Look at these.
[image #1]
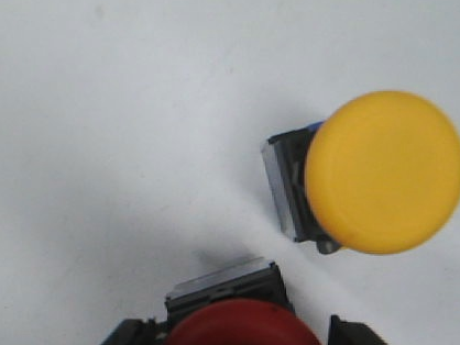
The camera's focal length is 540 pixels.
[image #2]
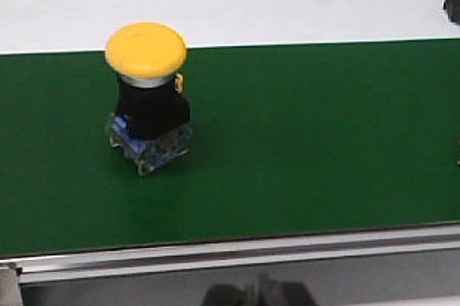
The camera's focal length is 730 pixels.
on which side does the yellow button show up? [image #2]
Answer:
Left
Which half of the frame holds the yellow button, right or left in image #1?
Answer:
Right
